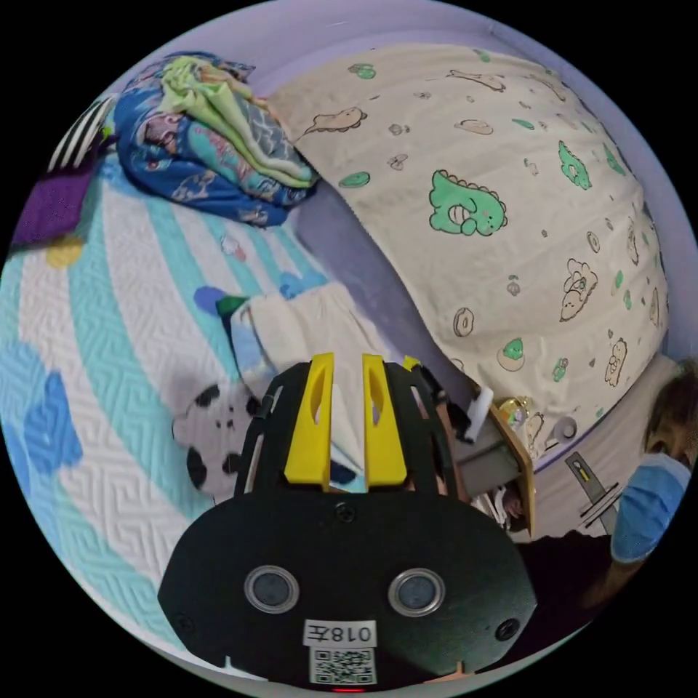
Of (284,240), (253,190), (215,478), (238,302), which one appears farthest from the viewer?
(284,240)

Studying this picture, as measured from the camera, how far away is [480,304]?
2.091 feet

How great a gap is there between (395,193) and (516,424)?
3.171ft

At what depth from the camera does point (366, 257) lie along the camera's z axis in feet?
2.314

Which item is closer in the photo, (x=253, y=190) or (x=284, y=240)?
(x=253, y=190)

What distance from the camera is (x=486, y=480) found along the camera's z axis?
0.521 meters

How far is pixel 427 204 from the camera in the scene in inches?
20.77

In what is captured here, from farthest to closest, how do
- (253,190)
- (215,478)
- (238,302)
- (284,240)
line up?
(284,240) → (253,190) → (238,302) → (215,478)

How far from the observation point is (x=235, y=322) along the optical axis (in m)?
0.318

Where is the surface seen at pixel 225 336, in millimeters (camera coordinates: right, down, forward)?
(-228, -35, 326)

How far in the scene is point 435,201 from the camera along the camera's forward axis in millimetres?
519

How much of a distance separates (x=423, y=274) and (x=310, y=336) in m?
0.440

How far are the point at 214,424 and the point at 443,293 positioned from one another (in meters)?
0.719

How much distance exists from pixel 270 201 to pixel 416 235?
527mm

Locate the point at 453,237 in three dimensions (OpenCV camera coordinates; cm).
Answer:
(33.3, -39.1, 56.3)

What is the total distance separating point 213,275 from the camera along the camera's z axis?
36.0 cm

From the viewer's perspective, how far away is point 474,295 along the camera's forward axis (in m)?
0.630

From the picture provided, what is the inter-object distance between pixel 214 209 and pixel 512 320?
3.479 ft

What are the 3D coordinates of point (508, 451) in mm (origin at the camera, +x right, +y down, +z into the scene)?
(524, 321, 522)

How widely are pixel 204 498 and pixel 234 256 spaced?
0.530 meters

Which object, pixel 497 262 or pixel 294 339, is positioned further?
pixel 497 262

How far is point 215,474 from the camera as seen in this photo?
204 millimetres

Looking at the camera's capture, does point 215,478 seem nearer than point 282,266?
Yes
